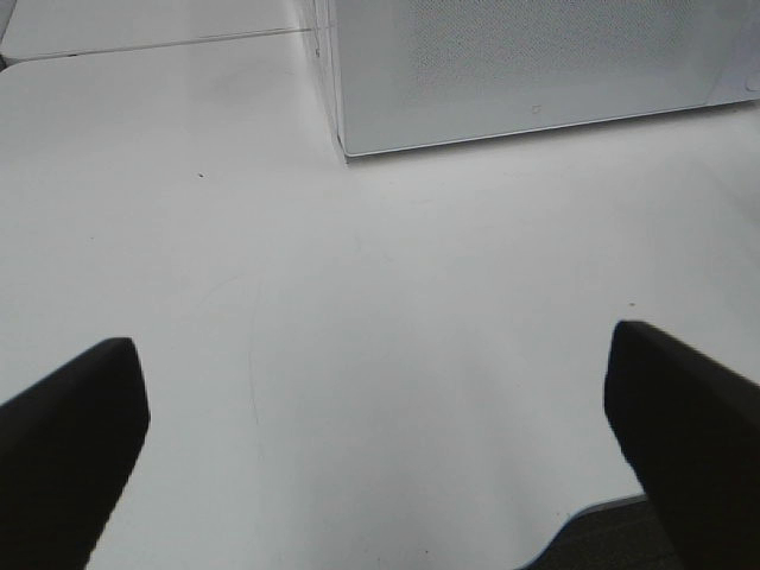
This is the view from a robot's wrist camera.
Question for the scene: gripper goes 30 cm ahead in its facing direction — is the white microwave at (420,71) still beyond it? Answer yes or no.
Yes
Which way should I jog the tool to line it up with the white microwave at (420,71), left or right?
Right
